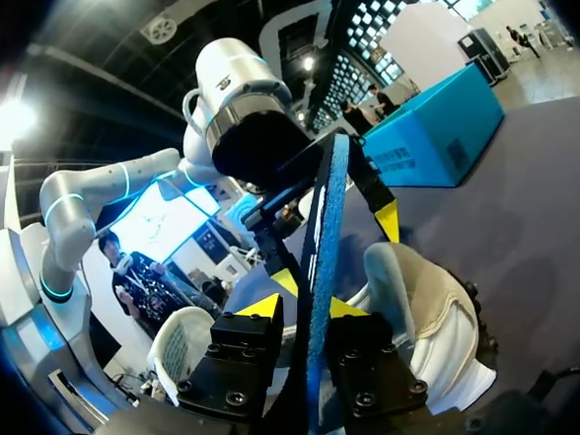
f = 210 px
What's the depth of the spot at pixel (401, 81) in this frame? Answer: Approximately 4.72 meters.
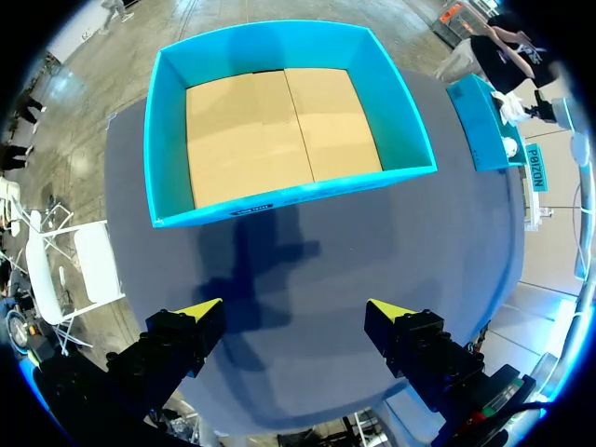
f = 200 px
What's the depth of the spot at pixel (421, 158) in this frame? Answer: Approximately 0.24 meters.
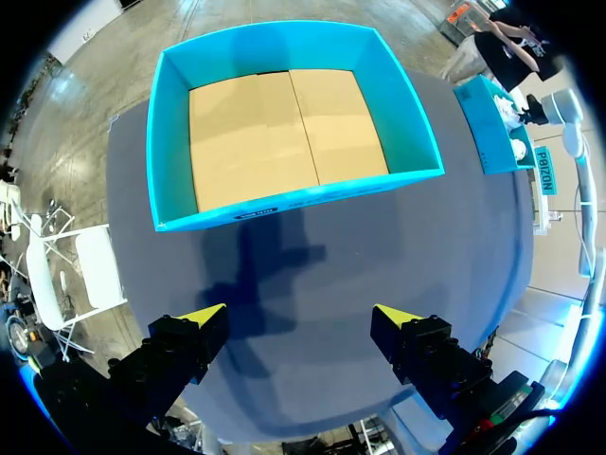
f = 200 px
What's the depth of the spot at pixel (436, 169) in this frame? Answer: Approximately 0.22 meters.
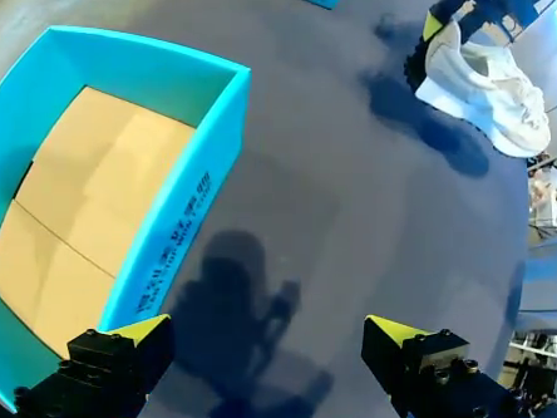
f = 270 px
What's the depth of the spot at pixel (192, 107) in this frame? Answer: Approximately 0.27 meters.
